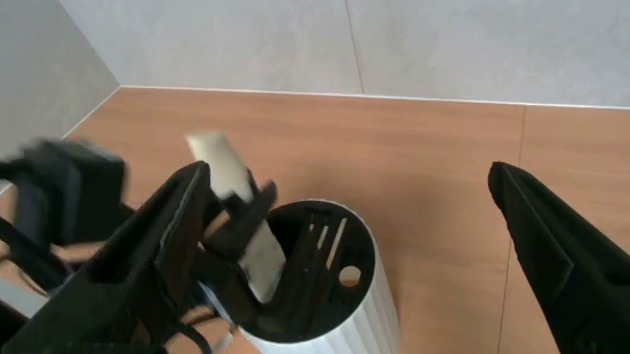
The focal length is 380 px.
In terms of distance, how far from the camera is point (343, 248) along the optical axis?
353 mm

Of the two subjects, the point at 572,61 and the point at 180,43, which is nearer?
the point at 572,61

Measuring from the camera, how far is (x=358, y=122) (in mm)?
771

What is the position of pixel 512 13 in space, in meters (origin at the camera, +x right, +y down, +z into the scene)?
(0.305, -0.253, 0.564)

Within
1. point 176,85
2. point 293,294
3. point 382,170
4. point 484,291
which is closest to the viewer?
point 293,294

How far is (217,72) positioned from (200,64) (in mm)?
47

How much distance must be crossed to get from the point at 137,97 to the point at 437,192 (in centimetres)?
89.9

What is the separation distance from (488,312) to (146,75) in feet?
3.27

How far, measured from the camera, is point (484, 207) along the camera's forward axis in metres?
0.58

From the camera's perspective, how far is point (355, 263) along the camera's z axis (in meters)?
0.35

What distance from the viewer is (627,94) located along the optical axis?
58.6cm

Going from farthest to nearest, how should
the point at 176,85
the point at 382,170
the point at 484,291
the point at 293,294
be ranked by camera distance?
1. the point at 176,85
2. the point at 382,170
3. the point at 484,291
4. the point at 293,294

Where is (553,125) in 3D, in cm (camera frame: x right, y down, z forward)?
(41.6, -9.0, 63.3)

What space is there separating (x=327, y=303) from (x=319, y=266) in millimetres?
35

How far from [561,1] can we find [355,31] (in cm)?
32.7

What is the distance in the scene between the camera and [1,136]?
0.90 metres

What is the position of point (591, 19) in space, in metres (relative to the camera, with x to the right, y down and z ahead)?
(0.404, -0.230, 0.530)

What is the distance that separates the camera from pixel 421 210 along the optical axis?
1.988 ft

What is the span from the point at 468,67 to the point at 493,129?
4.70 inches

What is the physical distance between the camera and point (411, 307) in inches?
19.63

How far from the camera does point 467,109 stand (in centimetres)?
70.2

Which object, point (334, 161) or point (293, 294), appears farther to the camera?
point (334, 161)

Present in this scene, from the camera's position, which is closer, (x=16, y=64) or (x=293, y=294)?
(x=293, y=294)
